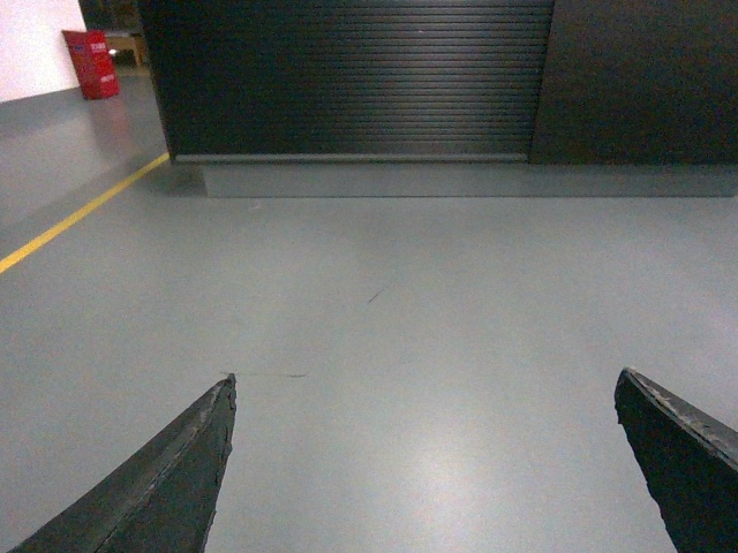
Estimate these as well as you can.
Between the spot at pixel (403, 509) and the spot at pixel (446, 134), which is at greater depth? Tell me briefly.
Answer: The spot at pixel (446, 134) sits farther back.
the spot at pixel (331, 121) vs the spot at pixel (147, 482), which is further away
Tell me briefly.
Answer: Probably the spot at pixel (331, 121).
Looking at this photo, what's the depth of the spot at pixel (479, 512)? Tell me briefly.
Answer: I'd estimate 697 mm.
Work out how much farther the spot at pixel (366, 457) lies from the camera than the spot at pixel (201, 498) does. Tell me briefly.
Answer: The spot at pixel (366, 457) sits 697 mm further back.
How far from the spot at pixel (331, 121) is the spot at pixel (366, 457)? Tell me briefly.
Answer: About 1209 mm, straight-line.
